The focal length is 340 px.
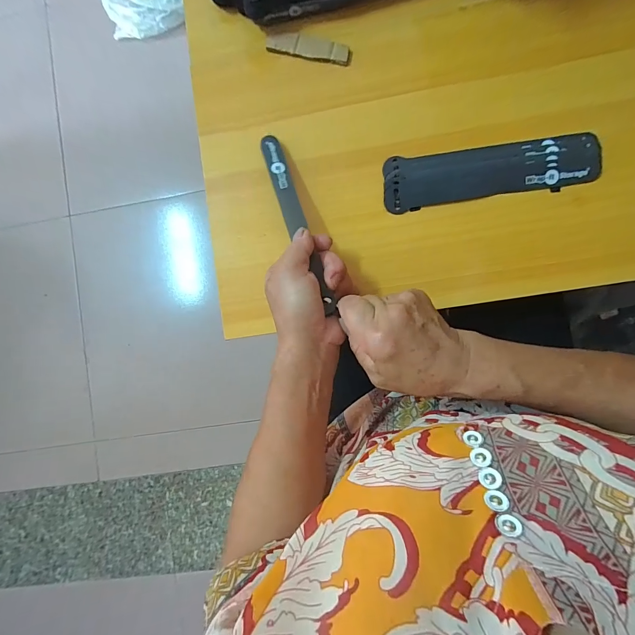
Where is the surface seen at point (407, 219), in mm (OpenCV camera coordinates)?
(89, -97, 338)

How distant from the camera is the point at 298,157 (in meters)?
0.349

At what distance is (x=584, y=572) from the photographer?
148 millimetres

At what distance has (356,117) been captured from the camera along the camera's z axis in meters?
0.346

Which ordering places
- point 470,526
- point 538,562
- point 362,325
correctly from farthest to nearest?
1. point 362,325
2. point 470,526
3. point 538,562

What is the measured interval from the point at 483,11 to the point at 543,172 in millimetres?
176

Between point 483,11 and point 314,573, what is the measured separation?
0.499 meters

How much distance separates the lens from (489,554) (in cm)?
16.8

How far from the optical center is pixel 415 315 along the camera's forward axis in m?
0.254

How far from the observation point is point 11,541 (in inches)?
36.63

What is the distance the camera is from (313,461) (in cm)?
29.3

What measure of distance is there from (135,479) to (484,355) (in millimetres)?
963

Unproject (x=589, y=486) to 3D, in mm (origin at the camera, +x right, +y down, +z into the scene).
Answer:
(141, 87, 177)

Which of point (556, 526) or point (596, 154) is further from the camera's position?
point (596, 154)

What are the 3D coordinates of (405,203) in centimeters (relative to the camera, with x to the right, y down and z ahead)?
(8.7, -11.2, 33.8)

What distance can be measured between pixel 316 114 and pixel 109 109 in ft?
3.056

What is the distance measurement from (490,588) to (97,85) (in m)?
1.313

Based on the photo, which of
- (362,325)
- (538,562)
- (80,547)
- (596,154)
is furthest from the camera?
(80,547)

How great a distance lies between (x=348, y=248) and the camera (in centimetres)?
34.7

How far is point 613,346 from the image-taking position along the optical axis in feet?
2.413

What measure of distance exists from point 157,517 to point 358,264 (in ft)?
2.962

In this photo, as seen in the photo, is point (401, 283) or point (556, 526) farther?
point (401, 283)

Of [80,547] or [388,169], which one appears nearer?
[388,169]
